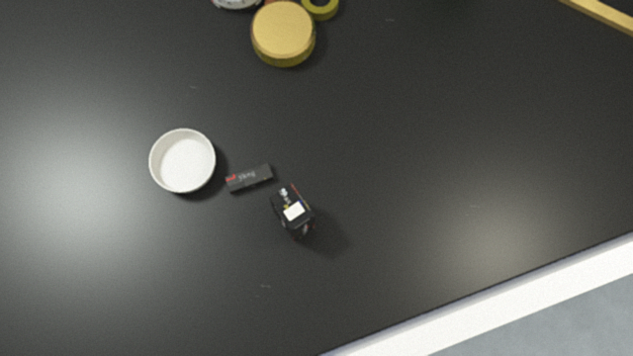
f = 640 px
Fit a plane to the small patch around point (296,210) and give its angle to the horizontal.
Approximately 0 deg.
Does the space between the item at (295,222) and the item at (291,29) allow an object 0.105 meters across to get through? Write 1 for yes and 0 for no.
1
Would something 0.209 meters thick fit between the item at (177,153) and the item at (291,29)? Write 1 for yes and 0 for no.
0
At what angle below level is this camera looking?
Approximately 75 deg.
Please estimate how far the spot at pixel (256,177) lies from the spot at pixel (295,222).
Approximately 0.110 meters.
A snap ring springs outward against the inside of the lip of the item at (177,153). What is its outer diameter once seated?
Approximately 0.079 meters.
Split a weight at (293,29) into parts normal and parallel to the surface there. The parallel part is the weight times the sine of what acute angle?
Approximately 0 deg.
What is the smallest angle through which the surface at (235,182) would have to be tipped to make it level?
Approximately 0 deg.
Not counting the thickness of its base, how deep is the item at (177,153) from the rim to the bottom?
Approximately 0.021 meters.
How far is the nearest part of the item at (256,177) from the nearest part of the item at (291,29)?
Approximately 0.136 meters.
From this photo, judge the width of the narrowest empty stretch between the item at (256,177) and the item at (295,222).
Approximately 0.035 meters.
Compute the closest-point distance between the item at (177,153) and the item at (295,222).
Approximately 0.088 meters.
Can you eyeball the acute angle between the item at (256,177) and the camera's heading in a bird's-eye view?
Approximately 71 deg.
